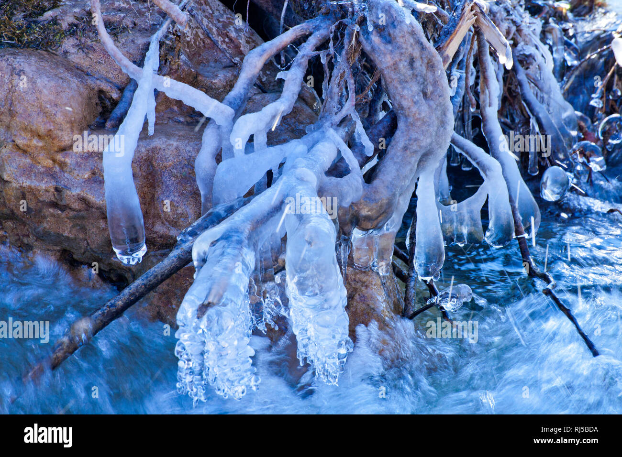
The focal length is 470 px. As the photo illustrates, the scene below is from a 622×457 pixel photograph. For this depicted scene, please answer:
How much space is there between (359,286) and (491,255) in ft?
6.50

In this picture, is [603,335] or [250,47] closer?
[603,335]

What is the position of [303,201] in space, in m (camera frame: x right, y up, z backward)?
(-0.04, 0.13, -2.19)

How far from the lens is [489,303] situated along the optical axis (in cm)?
377

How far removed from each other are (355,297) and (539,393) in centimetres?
128

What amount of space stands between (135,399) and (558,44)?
20.4ft

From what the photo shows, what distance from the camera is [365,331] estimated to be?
3.09 metres

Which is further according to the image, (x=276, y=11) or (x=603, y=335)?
(x=276, y=11)

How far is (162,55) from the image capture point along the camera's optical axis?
142 inches

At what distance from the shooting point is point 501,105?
5.62 metres

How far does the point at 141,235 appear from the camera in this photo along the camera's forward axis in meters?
2.80

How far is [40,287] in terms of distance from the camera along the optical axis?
3.32 meters

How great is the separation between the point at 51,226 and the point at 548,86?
4.78 m

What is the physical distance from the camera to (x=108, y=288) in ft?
11.3

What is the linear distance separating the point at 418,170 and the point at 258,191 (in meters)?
1.06

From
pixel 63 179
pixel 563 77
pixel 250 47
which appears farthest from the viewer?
pixel 563 77

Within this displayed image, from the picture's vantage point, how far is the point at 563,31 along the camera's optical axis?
259 inches

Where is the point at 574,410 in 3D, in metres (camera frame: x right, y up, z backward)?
(1.57, -1.08, -2.82)

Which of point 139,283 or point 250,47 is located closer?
point 139,283

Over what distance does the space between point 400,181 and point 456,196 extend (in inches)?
113

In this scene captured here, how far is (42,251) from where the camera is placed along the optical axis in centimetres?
343

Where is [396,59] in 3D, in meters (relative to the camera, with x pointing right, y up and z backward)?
(0.53, 1.05, -2.93)

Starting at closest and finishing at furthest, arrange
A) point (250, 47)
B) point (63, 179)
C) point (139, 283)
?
1. point (139, 283)
2. point (63, 179)
3. point (250, 47)
